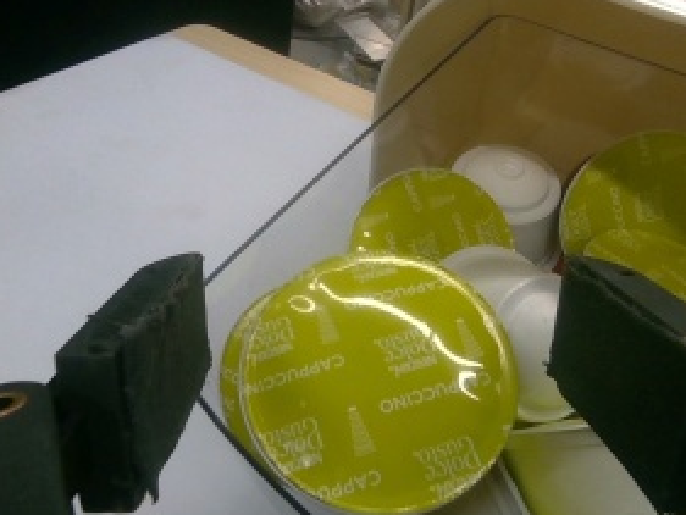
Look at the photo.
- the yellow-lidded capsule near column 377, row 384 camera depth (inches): 4
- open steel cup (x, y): Not in the image
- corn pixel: No corn visible
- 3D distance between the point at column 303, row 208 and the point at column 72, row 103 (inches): 9
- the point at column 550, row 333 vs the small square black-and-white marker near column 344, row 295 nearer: No small square black-and-white marker in this image
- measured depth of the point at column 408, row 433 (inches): 4
